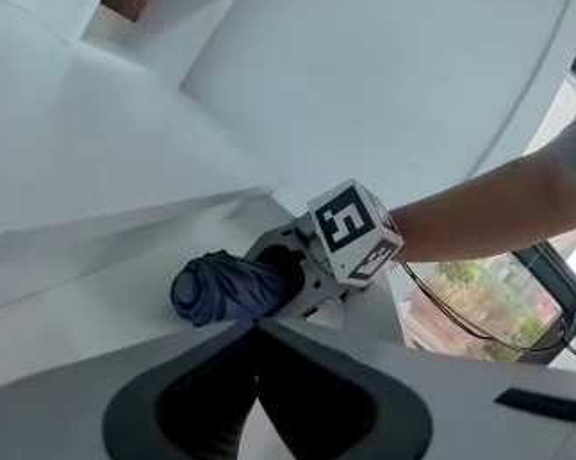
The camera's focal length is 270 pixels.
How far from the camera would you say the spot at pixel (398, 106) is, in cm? approx. 72.2 centimetres
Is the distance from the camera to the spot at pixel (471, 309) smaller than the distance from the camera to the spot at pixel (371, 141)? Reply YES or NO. NO
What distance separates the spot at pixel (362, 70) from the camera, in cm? approx. 71.3 centimetres
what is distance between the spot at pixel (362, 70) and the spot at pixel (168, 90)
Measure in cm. approx. 56.9 centimetres
